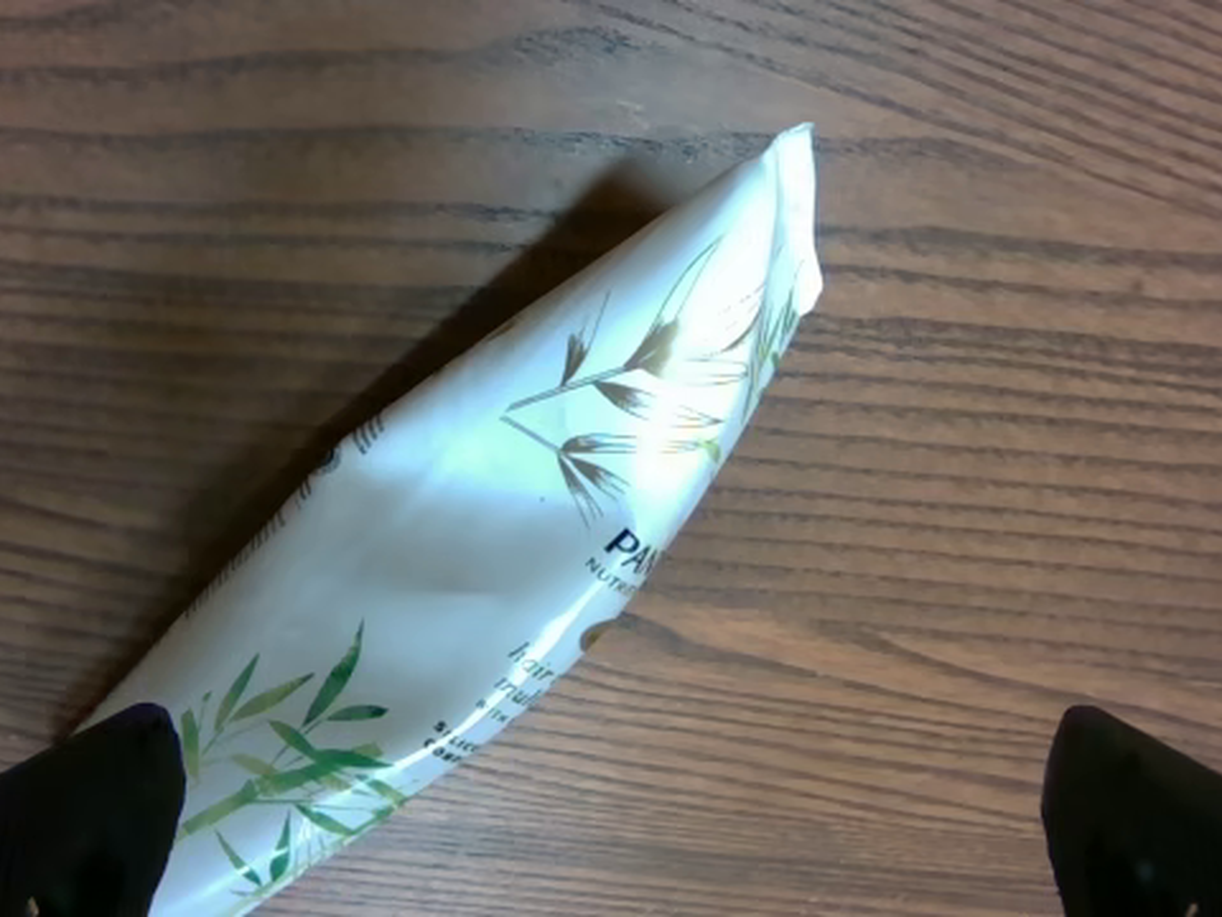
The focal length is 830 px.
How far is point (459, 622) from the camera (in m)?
0.147
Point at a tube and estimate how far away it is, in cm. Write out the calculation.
Pixel: (451, 559)
Edges: (388, 410), (587, 649)
Span in the image = sqrt((587 - 388)^2 + (649 - 410)^2) = 311 px
Real span: about 5.7 cm
Distance from the camera = focal length * real span / span in the image = 830 * 5.7 / 311 = 15.2 cm
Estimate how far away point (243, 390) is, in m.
0.175
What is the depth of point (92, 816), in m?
0.077
